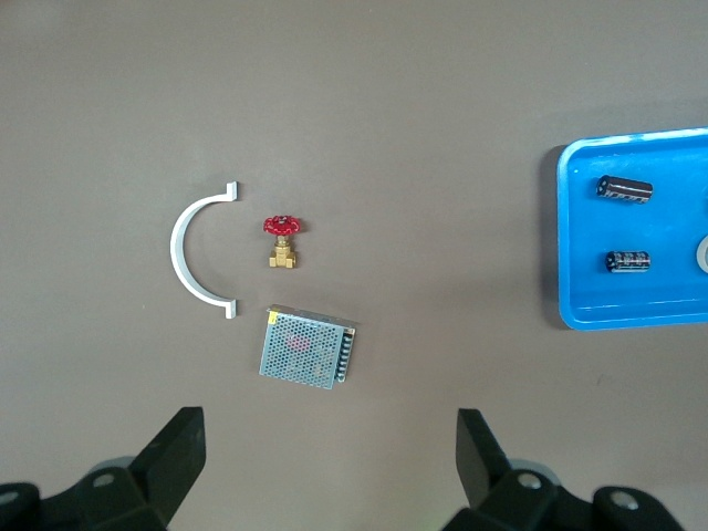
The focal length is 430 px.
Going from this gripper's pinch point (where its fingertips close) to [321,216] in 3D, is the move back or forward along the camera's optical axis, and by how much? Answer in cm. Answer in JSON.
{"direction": "forward", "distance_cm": 46.4}

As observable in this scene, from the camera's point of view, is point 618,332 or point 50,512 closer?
point 50,512

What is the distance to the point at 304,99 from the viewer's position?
1.979ft

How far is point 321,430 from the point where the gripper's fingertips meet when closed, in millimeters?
556

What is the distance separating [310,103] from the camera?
0.604 meters

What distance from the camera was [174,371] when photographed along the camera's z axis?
67.9 centimetres

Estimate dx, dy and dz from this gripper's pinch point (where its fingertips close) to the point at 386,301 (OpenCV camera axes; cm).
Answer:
(5.4, -1.5, 47.9)

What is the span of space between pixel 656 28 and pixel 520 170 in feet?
0.819

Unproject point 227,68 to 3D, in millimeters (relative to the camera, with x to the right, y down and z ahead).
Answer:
(-184, -285, 602)

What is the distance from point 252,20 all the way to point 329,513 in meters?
0.766

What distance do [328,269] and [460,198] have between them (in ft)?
0.717

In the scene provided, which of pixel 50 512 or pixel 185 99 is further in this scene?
pixel 185 99

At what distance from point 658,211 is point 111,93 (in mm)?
802

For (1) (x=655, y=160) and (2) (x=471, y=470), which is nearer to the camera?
(2) (x=471, y=470)

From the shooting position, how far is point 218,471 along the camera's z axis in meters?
0.704

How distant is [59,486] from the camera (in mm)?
722

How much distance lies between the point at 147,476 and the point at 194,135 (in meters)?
0.591

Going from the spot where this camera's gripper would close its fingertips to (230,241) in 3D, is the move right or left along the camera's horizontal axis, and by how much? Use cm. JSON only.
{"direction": "left", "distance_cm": 17.9}

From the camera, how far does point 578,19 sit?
0.570 metres

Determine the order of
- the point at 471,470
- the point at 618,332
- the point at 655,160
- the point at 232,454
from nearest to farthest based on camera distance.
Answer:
the point at 471,470 < the point at 655,160 < the point at 618,332 < the point at 232,454

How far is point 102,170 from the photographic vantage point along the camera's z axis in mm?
633

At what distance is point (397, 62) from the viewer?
1.934 ft

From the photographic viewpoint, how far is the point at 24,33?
60.8 cm

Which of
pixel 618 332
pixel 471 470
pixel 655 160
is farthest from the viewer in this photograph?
pixel 618 332

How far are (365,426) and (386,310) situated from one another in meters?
0.193

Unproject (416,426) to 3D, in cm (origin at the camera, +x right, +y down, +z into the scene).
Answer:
(9.3, 24.6, 67.4)

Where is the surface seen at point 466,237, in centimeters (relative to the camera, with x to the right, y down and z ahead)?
(15.8, -4.8, 62.2)
